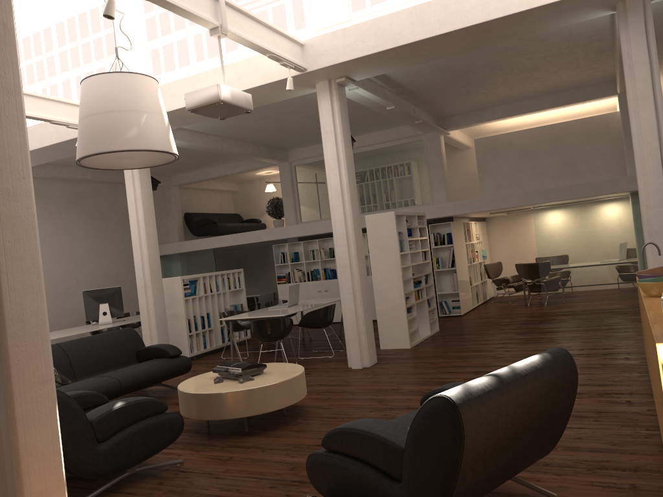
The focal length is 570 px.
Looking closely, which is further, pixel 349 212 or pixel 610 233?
pixel 610 233

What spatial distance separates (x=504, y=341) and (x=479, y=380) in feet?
25.5

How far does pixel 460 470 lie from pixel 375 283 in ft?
27.2

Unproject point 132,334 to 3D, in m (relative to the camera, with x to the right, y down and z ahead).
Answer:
(-3.50, 1.52, 10.10)

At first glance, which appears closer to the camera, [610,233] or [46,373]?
[46,373]

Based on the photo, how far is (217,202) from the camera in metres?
22.6

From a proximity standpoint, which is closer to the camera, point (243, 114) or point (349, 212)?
point (349, 212)

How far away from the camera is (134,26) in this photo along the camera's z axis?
40.5 feet

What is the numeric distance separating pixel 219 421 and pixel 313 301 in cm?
638

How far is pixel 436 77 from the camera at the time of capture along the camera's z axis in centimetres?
1164

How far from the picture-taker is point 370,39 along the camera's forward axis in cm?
877

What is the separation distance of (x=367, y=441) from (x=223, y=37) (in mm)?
5618

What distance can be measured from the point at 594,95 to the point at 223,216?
13.5m

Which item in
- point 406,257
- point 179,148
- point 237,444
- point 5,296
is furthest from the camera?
point 179,148

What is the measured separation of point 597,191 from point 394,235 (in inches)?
207

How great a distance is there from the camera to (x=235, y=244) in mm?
17645

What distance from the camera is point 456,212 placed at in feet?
47.7

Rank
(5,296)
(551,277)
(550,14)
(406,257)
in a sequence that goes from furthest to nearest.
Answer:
(551,277), (406,257), (550,14), (5,296)

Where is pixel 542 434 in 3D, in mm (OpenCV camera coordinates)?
(1435, 1267, 3908)

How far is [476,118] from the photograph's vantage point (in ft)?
49.5

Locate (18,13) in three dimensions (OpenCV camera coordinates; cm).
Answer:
(-725, -545, 1330)

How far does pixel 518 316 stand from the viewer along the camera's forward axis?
13.9 meters

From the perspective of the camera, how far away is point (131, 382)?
335 inches
